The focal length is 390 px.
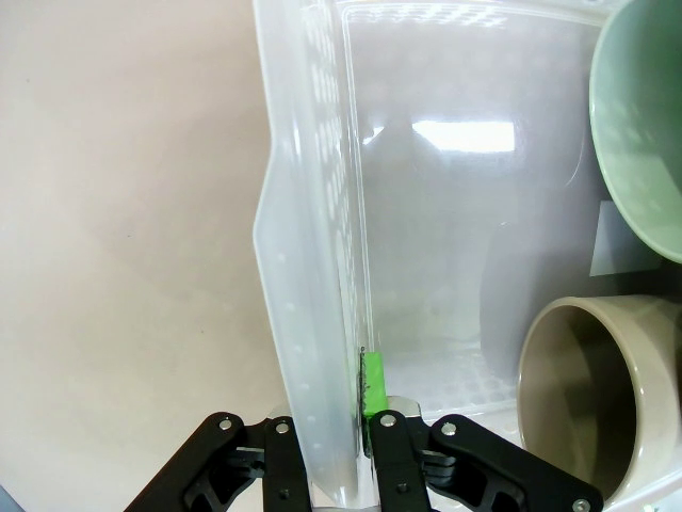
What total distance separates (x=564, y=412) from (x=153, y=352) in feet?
0.710

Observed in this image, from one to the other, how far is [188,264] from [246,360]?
0.184ft

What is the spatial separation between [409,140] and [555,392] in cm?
14.5

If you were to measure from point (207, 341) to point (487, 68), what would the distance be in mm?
181

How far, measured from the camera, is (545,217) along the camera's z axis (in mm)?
165

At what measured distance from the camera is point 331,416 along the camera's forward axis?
0.306 ft

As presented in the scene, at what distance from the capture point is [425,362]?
7.55 inches

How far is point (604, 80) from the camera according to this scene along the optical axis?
132mm

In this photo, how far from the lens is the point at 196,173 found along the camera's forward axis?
5.93 inches

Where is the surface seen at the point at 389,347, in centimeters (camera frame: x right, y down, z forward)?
(2.8, 4.1, 18.9)

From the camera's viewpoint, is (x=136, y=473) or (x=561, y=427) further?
(x=136, y=473)

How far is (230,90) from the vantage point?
139 millimetres

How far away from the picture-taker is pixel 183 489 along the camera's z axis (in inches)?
3.02

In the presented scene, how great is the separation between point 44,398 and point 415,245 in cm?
25.8

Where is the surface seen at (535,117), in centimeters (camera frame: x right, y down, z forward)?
(9.1, -6.6, 14.9)

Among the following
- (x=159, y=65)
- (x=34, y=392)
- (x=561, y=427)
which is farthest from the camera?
(x=34, y=392)

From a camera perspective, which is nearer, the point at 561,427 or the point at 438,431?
the point at 438,431

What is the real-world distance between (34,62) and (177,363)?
17.2cm

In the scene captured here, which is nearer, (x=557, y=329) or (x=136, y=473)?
(x=557, y=329)

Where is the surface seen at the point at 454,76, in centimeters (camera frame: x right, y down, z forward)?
(5.1, -7.9, 14.4)

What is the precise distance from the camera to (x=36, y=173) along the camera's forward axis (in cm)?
14.7

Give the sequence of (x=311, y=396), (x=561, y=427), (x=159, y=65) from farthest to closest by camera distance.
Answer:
(x=561, y=427) → (x=159, y=65) → (x=311, y=396)

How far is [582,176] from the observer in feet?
0.518
